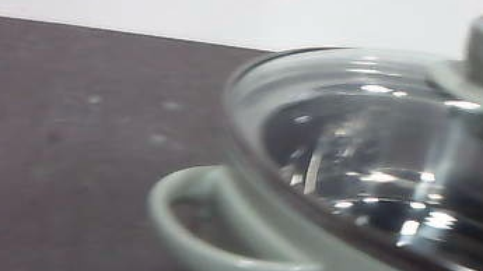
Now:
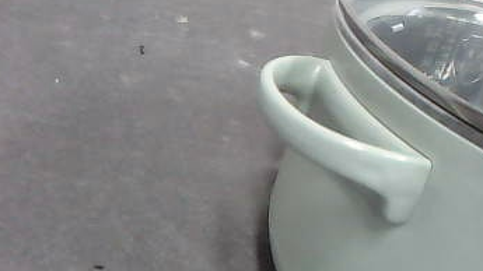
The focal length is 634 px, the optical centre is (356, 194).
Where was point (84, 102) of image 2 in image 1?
out of view
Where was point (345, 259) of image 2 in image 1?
out of view
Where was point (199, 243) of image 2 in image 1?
out of view
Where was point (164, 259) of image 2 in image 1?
out of view
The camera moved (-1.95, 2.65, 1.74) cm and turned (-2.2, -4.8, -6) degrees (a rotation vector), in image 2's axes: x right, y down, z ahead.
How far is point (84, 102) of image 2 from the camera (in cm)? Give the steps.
In image 1: out of view, so can't triangulate
Depth ≈ 40.0 cm
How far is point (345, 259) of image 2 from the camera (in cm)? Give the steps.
In image 1: out of view, so can't triangulate
Depth ≈ 23.7 cm
